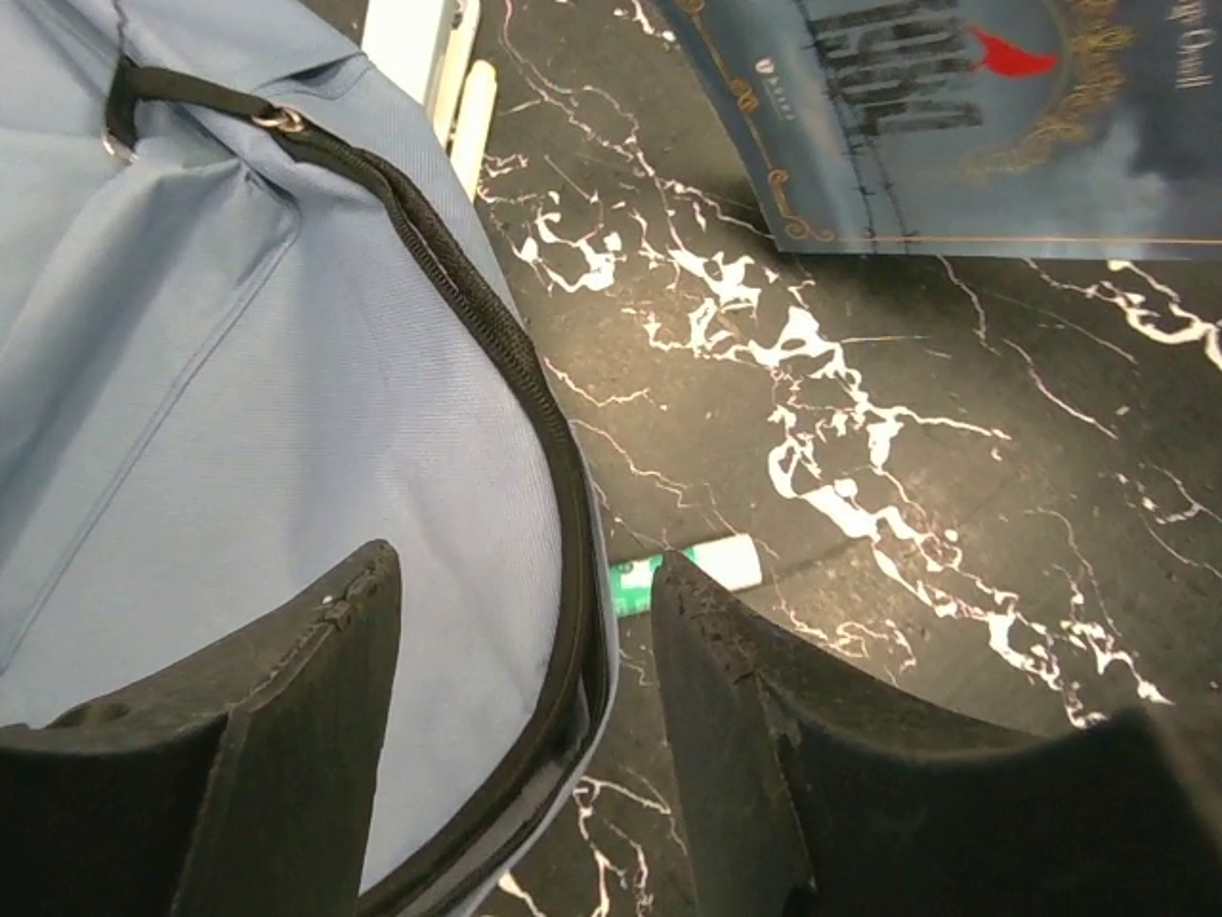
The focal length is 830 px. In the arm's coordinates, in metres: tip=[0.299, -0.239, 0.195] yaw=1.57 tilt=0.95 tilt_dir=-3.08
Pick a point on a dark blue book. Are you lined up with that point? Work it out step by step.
Dark blue book: at (1053, 128)
Going straight down, the gripper lands at: (548, 552)
Gap right in the picture ≈ 0.130 m
Gap up in the picture ≈ 0.109 m
Picture right, in the arm's axes = (cos(yaw), sin(yaw)) = (cos(1.57), sin(1.57)) = (0.001, 1.000)
Picture up, in the arm's axes = (-sin(yaw), cos(yaw)) = (-1.000, 0.001)
Move = gap right * picture right + gap up * picture up = 0.130 * (0.001, 1.000) + 0.109 * (-1.000, 0.001) = (-0.109, 0.130) m
Goal = tip + move = (0.299, -0.239) + (-0.109, 0.130) = (0.190, -0.109) m
Distance to move = sqrt((-0.109)^2 + 0.130^2) = 0.170 m
Lined up (within 0.02 m)? 0.170 >= 0.02, so no
